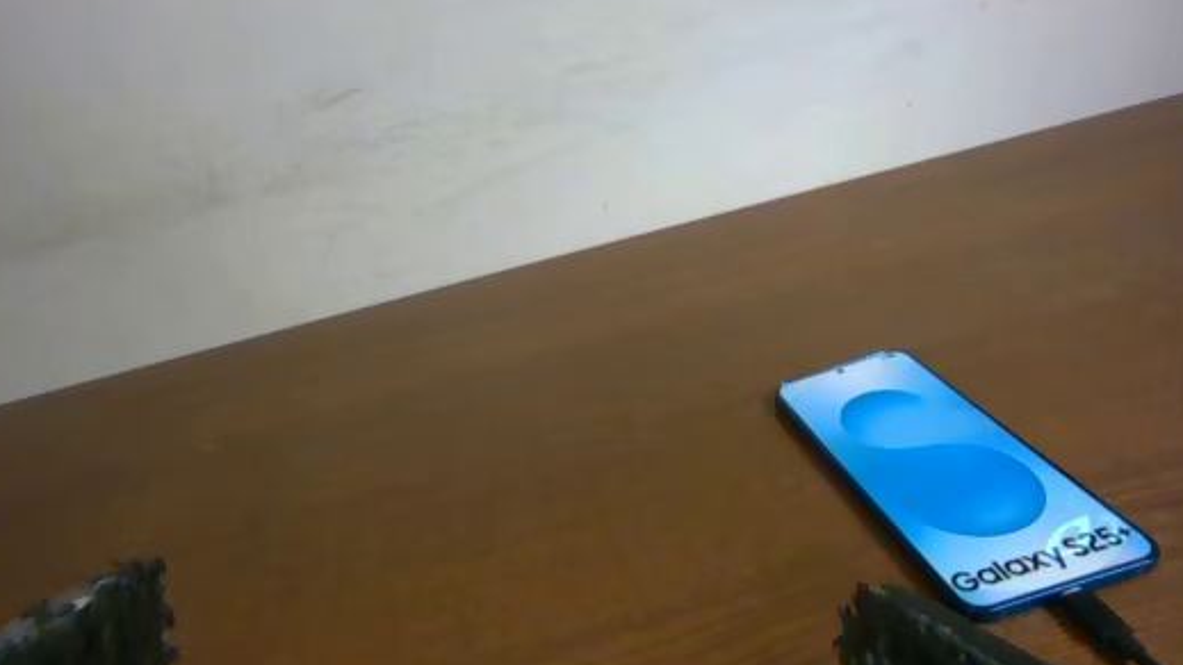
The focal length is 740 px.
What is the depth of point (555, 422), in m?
0.430
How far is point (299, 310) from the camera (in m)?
0.626
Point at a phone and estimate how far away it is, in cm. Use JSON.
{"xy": [1017, 538], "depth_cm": 28.1}
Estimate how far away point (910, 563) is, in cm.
29.3
